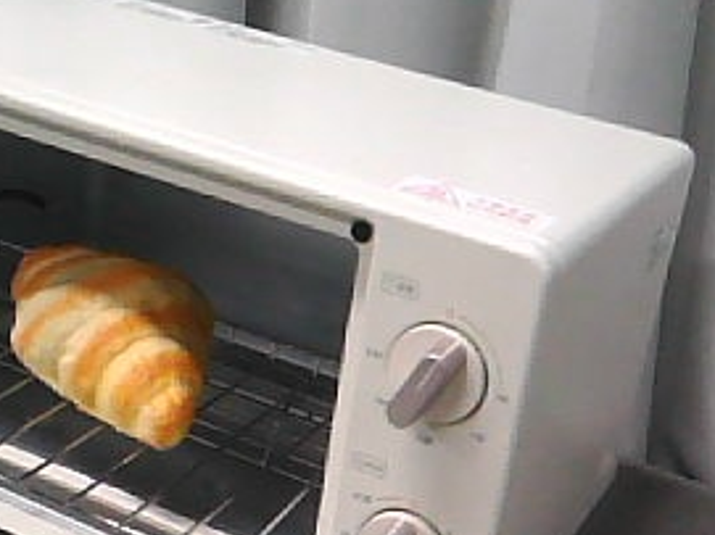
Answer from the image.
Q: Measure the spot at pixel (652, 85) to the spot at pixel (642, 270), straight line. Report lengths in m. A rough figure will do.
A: 0.19 meters.
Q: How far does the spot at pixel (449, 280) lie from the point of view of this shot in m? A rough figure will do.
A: 0.45 meters.
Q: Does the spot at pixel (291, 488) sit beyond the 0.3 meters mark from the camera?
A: Yes.
